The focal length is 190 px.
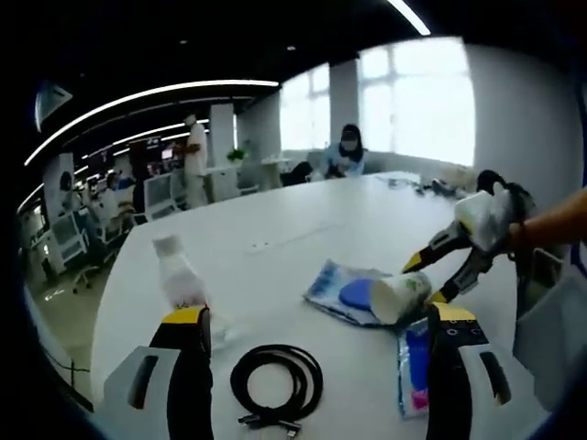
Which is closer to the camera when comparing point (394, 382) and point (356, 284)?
point (394, 382)

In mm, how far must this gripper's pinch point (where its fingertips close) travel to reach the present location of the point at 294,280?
254

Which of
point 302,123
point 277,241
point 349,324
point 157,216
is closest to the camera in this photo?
point 349,324

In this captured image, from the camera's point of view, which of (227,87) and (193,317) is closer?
(193,317)

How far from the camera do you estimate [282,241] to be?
525 millimetres

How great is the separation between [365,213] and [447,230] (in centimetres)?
46.3

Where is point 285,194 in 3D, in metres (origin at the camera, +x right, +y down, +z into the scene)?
(-0.142, -0.161, 0.990)

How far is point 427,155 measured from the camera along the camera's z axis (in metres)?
2.03

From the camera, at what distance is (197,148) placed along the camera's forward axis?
184.4cm

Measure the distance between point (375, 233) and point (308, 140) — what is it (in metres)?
3.54

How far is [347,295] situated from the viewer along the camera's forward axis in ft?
1.02

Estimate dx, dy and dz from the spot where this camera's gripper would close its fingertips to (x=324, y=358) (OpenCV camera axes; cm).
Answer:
(1.7, 12.4, 8.8)

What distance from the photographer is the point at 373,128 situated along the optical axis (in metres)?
2.52

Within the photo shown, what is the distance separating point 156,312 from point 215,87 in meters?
5.34

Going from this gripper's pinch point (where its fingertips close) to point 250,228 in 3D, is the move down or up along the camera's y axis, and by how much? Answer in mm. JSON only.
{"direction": "up", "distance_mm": 42}

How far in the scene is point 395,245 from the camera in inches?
19.15

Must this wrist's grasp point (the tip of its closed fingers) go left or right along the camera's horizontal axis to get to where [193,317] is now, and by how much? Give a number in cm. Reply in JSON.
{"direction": "left", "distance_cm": 6.1}

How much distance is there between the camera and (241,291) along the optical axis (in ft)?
1.11

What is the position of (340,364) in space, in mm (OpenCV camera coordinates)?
(35, 178, 203)

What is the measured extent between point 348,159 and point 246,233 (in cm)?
164.4

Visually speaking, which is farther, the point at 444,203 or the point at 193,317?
the point at 444,203

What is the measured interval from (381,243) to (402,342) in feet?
1.02

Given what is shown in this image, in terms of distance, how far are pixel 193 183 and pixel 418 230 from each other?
2350 millimetres

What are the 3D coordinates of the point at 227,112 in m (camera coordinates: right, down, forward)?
(-2.450, -3.260, 4.500)

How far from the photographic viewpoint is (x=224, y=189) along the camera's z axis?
275.1 cm

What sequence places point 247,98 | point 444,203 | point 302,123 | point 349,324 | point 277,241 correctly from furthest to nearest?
point 247,98, point 302,123, point 444,203, point 277,241, point 349,324

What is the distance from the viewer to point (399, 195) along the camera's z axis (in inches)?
37.55
